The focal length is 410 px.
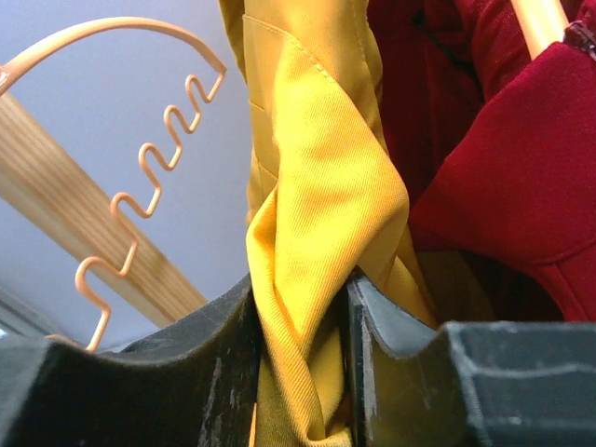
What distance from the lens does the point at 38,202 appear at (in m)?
0.228

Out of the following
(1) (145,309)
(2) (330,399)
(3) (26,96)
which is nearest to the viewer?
(2) (330,399)

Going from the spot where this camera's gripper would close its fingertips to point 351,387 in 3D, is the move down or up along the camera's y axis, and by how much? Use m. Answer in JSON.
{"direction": "down", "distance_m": 0.025}

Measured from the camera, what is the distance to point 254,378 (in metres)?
0.110

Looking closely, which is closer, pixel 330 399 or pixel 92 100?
pixel 330 399

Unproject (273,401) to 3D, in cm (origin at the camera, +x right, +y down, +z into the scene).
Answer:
(-0.7, 4.8, 11.0)

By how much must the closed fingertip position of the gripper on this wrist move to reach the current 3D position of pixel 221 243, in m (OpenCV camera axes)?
(-0.120, 0.012, 0.472)

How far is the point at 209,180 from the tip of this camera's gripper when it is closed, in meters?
0.421

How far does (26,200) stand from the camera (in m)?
0.225

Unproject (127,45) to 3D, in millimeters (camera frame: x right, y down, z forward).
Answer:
(-179, -187, 432)

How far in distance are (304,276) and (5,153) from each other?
0.190m

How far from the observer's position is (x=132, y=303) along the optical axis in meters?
0.290

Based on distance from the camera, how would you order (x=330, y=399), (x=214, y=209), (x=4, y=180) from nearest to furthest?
(x=330, y=399), (x=4, y=180), (x=214, y=209)

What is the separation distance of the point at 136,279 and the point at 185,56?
268 mm

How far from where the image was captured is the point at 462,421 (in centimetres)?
3.1

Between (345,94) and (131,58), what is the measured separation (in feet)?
1.301

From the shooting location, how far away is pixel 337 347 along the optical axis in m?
0.118

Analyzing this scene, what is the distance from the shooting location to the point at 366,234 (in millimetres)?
113

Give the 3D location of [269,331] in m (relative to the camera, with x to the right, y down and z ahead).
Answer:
(-0.007, 0.028, 0.106)

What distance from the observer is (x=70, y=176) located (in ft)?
0.825

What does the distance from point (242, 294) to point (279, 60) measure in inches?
2.95

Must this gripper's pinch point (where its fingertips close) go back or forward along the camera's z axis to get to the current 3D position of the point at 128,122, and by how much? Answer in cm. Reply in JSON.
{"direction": "forward", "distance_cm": 33.7}

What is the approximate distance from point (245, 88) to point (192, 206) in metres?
0.190

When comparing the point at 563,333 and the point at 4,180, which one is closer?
the point at 563,333

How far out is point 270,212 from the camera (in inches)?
4.88

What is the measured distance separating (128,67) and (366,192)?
420 mm

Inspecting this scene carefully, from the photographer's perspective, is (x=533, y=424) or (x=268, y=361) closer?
(x=533, y=424)
